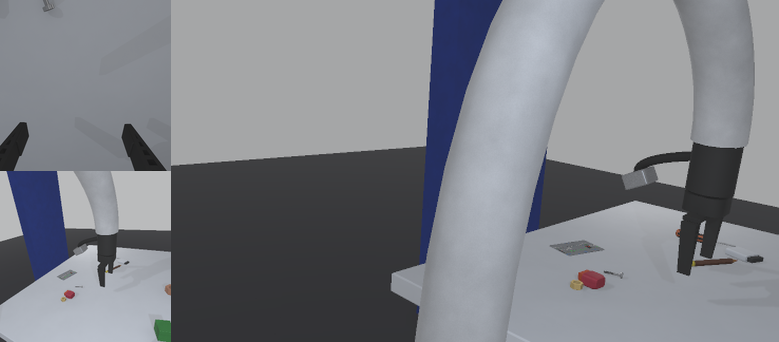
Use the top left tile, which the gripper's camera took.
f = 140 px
1. Please report the distance between the lens and the spot at (x=75, y=88).
That's 16.1 cm.
2. Compared with the spot at (x=12, y=124), is the spot at (x=139, y=51) closer to the camera? Write 1 for yes and 0 for no.
1
3. Depth reading at the spot at (x=28, y=56)?
14.1 cm from the camera.
4. Tell me the distance between the camera and the spot at (x=93, y=152).
Looks like 21.0 cm.
5. Quick check: how far is the spot at (x=75, y=88) from the spot at (x=12, y=124)?
9.3 cm
6. depth of the spot at (x=158, y=135)
20.5 cm.
7. Give an estimate of the distance between the spot at (x=139, y=51) and the spot at (x=158, y=135).
About 12.8 cm.
8. Where along the depth axis is the spot at (x=152, y=26), counting from the camera?
13.9 cm or so.
